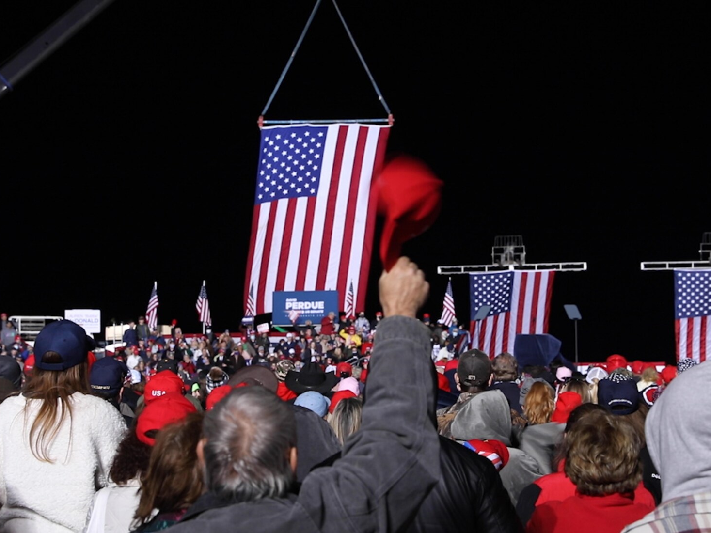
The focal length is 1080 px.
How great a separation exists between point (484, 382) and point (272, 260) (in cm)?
1580

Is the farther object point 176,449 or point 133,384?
point 133,384

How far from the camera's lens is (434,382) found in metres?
2.30

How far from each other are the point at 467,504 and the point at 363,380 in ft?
20.4

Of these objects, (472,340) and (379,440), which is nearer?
(379,440)

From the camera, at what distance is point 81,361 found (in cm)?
380

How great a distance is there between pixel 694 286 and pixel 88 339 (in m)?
22.5

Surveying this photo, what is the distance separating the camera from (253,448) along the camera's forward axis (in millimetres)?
2161

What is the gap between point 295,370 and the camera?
27.4 feet

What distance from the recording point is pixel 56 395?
3668mm

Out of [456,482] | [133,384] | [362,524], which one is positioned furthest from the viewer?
[133,384]

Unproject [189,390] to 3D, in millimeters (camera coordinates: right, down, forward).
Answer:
(-1805, 1354, 11755)

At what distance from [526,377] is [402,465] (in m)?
6.60

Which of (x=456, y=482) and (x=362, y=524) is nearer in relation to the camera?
(x=362, y=524)

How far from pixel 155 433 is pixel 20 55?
2402 cm

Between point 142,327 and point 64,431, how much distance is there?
90.7 ft

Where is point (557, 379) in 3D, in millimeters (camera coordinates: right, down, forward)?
(1838, 1027, 9801)

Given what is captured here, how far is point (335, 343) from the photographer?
2565 cm

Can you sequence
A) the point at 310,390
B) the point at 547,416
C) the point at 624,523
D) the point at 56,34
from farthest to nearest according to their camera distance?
the point at 56,34 > the point at 310,390 > the point at 547,416 > the point at 624,523

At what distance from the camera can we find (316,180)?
20447mm

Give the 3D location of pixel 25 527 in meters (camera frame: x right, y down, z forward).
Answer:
(-1.10, 0.87, 3.60)

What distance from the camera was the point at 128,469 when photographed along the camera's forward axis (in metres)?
3.27

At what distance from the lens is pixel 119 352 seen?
82.8 feet
